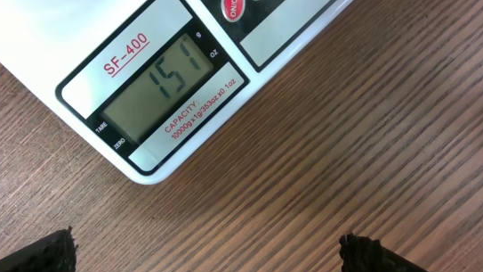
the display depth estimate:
129 mm
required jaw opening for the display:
20 mm
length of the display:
50 mm
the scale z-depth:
125 mm
